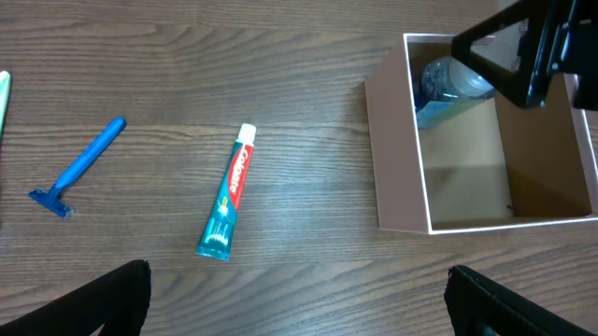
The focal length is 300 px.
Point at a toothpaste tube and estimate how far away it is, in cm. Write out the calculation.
Location: (217, 239)
Endpoints: (212, 256), (240, 130)
Size in pixels = √((240 − 212)² + (256 − 130)²) = 129 px
Actual size ≈ 13.7 cm
Distance from the camera = focal length × actual size / size in pixels = 300 × 13.7 / 129 = 31.9 cm
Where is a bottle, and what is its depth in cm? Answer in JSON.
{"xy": [451, 89], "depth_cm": 27.4}
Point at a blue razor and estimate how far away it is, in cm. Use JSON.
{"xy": [47, 199], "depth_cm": 29.4}
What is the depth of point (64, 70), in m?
0.33
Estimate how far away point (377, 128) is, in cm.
34.7
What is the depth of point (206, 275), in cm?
31.7
